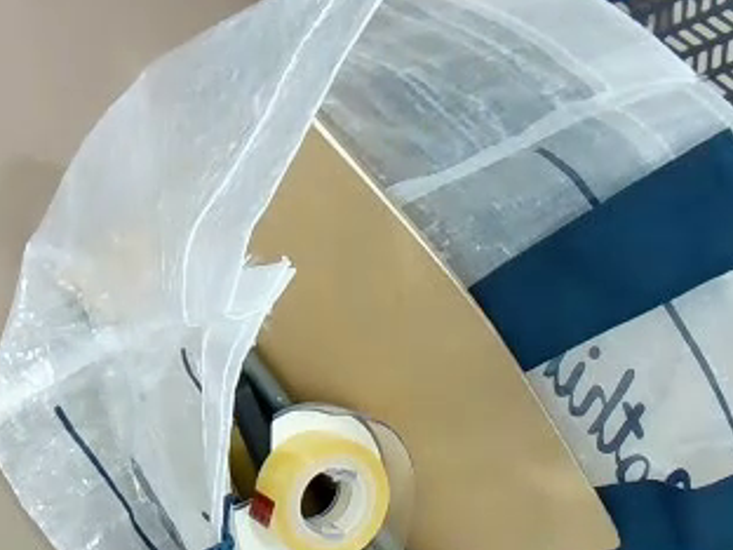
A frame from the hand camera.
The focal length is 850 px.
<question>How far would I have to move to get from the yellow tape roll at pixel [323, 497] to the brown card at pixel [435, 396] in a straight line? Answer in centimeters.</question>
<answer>roughly 5.8 cm</answer>
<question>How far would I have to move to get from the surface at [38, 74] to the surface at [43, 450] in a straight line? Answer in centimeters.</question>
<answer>roughly 16.8 cm</answer>
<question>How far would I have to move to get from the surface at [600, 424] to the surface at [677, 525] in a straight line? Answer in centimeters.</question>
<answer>roughly 5.1 cm</answer>
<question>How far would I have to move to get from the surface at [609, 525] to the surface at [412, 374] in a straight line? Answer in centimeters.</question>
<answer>roughly 9.3 cm</answer>
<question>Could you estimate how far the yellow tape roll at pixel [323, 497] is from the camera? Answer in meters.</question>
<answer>About 0.309 m from the camera.</answer>
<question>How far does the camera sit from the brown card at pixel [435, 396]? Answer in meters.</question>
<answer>I'd say 0.296 m.</answer>
